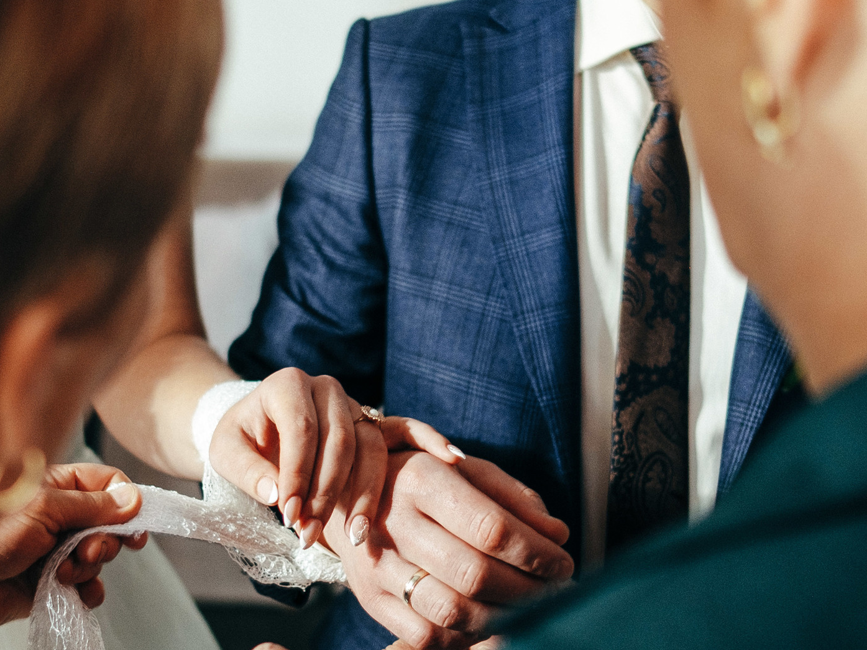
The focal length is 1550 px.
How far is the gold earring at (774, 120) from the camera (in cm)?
43.0
